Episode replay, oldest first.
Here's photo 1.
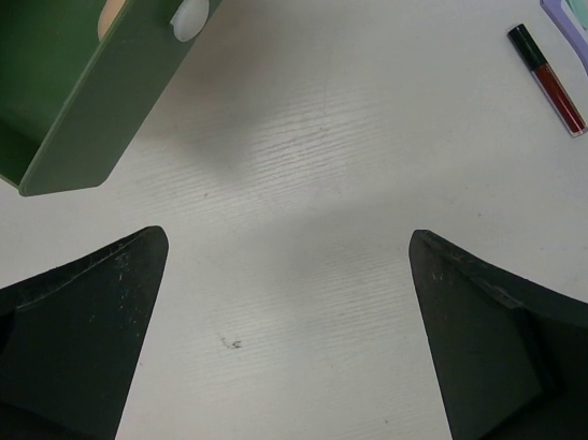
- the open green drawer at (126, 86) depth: 168 mm
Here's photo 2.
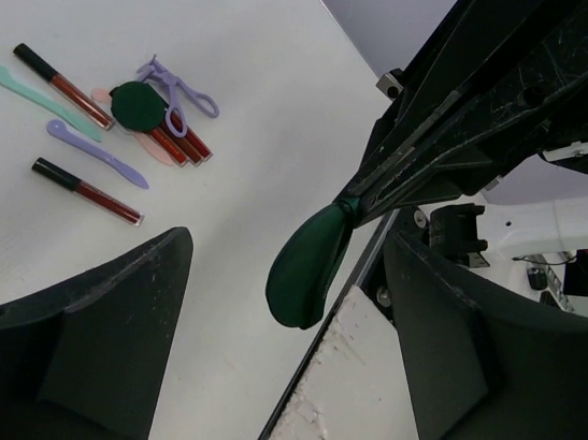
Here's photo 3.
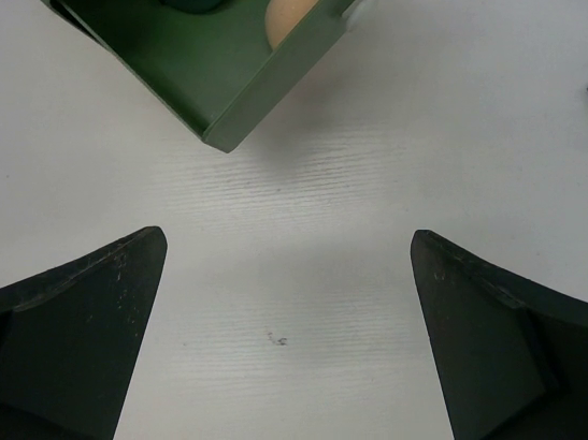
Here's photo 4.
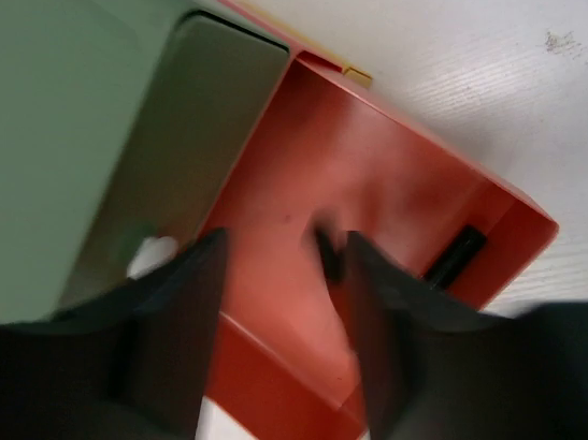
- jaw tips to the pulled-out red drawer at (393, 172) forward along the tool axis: 71 mm
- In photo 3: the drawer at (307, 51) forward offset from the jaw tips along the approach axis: 83 mm
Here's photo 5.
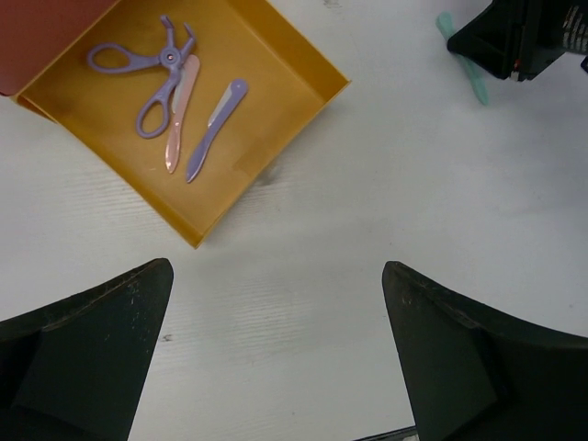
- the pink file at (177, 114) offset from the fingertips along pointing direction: 198 mm
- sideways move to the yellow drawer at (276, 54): 8 mm left
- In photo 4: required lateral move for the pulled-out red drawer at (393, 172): Right
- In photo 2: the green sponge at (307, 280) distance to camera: 144 mm
